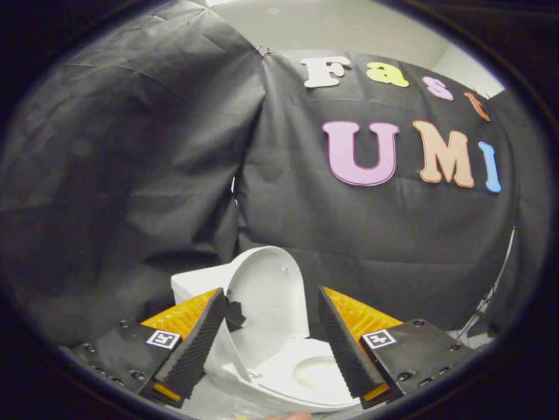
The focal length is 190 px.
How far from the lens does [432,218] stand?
1.823ft

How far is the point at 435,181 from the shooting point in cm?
54.3

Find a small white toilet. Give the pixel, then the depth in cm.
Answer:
(255, 326), 40.0 cm

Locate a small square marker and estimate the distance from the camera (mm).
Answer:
[163, 339], 56 mm

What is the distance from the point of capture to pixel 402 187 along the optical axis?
0.60 m

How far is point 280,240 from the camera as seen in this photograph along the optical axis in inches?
29.98

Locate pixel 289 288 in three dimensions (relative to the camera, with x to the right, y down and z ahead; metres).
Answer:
(0.029, 0.268, 0.526)

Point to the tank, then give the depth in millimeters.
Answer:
(194, 285), 331 millimeters

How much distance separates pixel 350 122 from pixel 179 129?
642mm

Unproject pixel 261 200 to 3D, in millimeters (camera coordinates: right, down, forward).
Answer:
(-75, -43, 776)

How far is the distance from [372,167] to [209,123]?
62.8 cm

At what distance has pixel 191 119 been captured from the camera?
539mm

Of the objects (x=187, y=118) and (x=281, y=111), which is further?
(x=281, y=111)

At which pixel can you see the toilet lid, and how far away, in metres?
(267, 297), 0.460 metres

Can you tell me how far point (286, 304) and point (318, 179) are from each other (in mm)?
521

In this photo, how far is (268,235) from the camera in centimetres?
76.4

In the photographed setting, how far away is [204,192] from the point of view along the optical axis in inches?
23.99

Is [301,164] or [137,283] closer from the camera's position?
[137,283]

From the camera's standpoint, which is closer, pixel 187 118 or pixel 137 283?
pixel 137 283

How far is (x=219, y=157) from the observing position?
653 millimetres

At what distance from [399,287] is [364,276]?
0.554 ft
